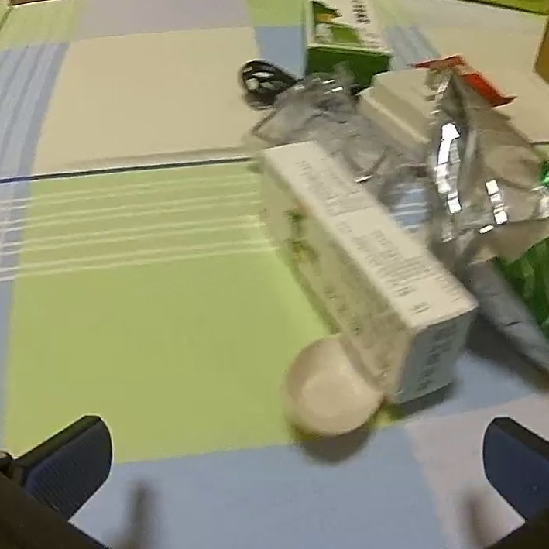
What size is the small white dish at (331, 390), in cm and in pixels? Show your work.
True size ~ 3.5 cm
Edges: (295, 358), (353, 431)
Apparent size = sqrt((353 - 295)**2 + (431 - 358)**2) = 93 px
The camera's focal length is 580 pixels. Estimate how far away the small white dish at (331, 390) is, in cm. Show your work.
Distance = focal length * true size / apparent size = 580 * 3.5 / 93 = 21.8 cm
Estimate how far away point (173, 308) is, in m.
0.235
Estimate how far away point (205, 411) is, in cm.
20.3
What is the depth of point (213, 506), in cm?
17.8
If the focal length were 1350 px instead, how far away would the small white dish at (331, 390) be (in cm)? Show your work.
Distance = focal length * true size / apparent size = 1350 * 3.5 / 93 = 50.8 cm
